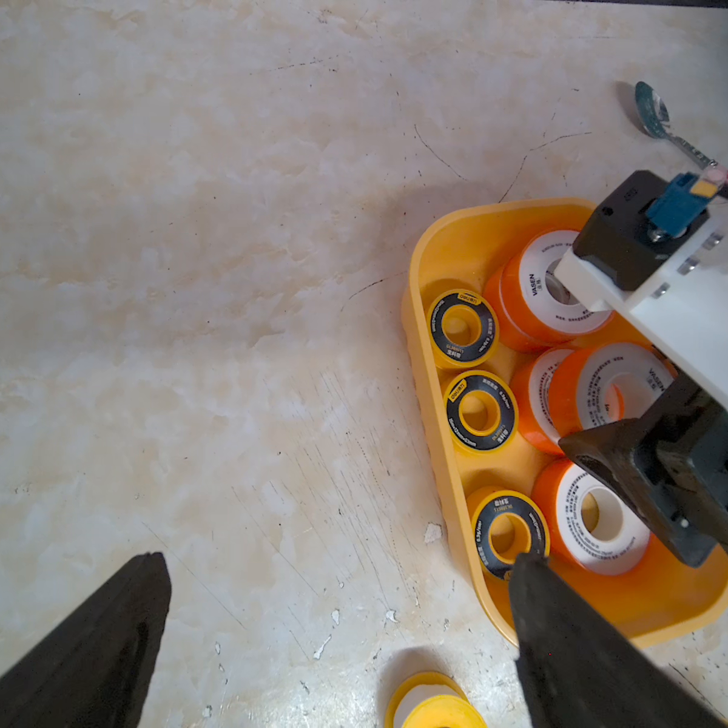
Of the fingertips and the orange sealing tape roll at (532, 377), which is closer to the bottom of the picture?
The fingertips.
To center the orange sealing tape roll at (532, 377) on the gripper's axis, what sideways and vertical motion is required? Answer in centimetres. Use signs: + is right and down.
(13.7, 5.0)
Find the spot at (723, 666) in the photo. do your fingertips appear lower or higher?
Higher.
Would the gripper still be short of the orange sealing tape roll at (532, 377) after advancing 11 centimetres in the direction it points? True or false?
True.
